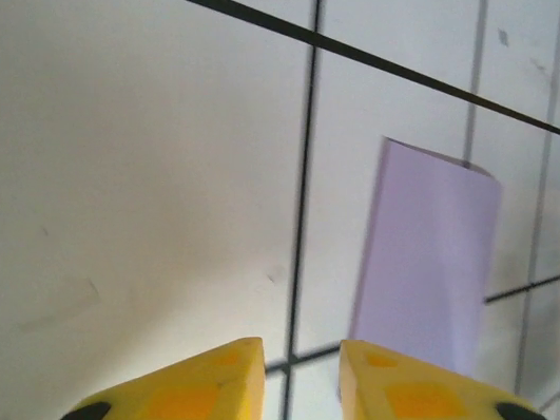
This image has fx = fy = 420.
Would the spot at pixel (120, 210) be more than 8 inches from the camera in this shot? No.
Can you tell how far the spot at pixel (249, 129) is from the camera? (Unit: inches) 4.4 inches.
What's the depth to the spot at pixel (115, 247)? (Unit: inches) 3.7 inches.
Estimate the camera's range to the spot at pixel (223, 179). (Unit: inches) 4.3 inches.
